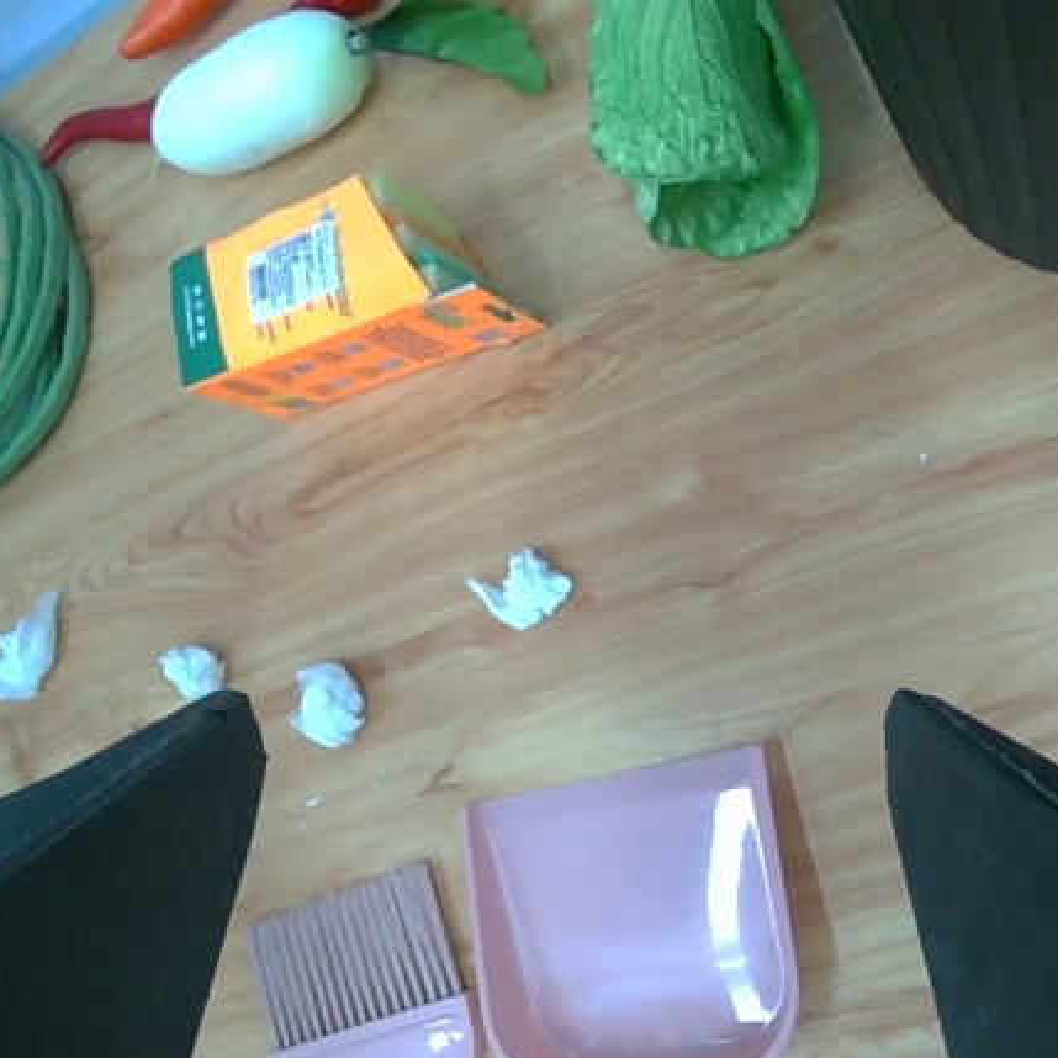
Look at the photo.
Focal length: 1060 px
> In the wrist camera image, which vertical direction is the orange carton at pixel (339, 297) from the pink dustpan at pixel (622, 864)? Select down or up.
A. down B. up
B
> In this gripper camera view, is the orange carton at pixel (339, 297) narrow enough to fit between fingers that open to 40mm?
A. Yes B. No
B
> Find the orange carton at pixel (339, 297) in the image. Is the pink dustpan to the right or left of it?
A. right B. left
A
